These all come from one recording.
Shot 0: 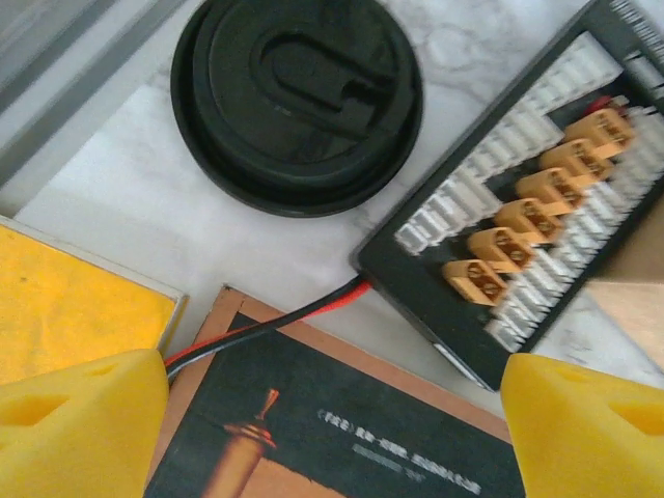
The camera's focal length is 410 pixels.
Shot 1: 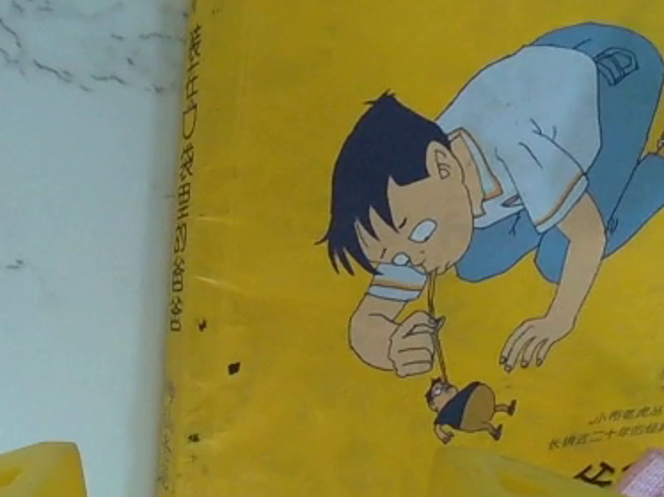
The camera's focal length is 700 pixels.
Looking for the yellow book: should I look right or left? right
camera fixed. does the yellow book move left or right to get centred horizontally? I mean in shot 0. right
